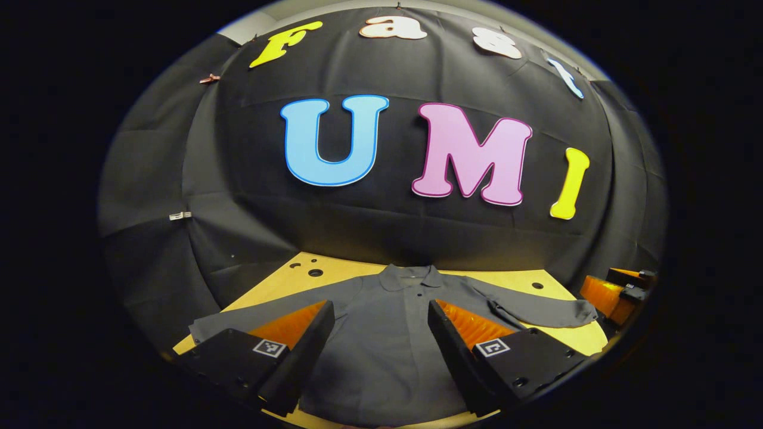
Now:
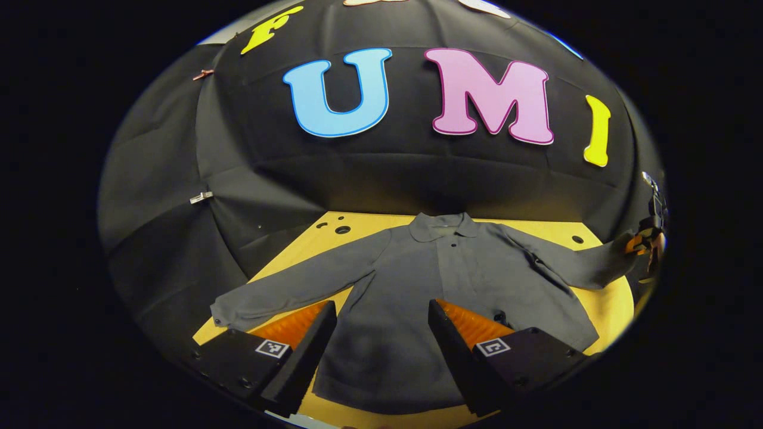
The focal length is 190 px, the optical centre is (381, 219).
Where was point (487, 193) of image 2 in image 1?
[454, 248]
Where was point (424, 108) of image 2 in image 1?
[407, 167]
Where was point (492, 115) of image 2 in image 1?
[467, 178]
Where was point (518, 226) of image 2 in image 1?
[481, 276]
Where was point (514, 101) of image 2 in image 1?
[491, 164]
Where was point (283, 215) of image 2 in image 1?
[256, 248]
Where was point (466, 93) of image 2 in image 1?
[448, 155]
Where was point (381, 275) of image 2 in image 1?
[352, 320]
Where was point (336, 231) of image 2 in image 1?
[309, 273]
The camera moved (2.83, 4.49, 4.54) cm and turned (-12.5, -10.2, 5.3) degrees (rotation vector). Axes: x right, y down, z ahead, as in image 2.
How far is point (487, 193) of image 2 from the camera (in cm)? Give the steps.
In image 1: (454, 248)
Lens distortion: too large to triangulate
Depth by eye ≈ 52.3 cm
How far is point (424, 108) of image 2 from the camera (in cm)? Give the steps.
In image 1: (407, 167)
Lens distortion: too large to triangulate
Depth by eye ≈ 40.6 cm
